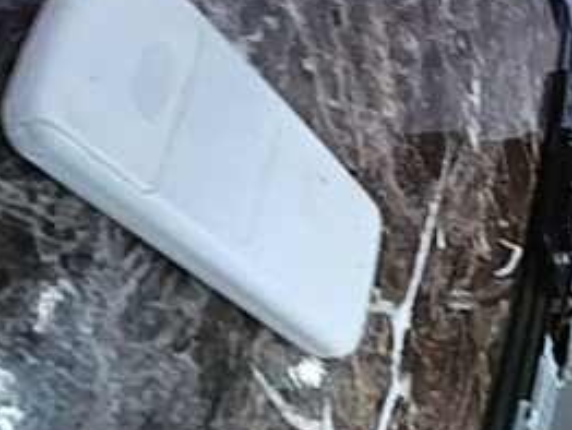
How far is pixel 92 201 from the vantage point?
15.6 centimetres

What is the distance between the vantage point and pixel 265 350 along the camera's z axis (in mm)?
215

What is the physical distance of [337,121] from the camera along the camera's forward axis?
26.1cm

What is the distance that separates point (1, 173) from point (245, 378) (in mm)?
96

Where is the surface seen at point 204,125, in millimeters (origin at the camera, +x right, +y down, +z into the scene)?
(-19, -21, 171)

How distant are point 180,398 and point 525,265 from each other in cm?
32.5

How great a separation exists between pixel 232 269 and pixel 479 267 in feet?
0.75

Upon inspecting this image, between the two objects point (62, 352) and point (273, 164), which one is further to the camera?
point (273, 164)

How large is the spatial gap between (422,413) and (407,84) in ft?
0.46

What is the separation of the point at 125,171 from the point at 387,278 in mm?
158

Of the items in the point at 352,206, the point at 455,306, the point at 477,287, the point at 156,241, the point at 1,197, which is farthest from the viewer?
the point at 477,287

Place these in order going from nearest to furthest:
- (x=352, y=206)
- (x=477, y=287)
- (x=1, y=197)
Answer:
1. (x=1, y=197)
2. (x=352, y=206)
3. (x=477, y=287)

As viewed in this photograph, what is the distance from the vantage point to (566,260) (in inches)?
19.92

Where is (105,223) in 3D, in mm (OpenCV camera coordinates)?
(-41, 2, 166)

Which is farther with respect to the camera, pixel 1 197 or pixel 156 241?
pixel 156 241

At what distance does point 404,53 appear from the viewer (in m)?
0.32

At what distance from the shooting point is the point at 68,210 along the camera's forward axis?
15.7cm

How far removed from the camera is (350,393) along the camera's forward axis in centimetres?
25.6

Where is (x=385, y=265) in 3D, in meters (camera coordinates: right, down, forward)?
(0.038, 0.019, 0.285)

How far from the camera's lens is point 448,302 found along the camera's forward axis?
1.118 ft

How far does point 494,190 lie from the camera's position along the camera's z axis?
409 mm

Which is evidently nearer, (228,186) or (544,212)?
(228,186)

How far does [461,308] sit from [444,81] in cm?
10.9
